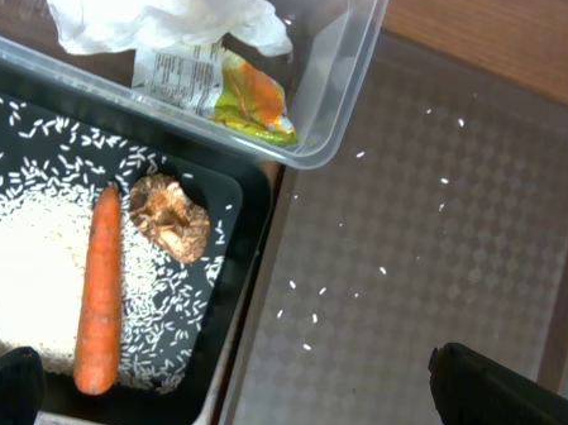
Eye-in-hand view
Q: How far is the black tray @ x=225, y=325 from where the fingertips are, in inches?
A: 8.0
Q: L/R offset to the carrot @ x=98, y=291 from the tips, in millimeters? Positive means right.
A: -89
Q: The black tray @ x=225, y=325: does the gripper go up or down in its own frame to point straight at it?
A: down
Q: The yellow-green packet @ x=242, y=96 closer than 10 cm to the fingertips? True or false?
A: false
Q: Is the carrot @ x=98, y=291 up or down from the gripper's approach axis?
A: down
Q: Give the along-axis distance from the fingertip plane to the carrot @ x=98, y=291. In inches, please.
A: 5.7
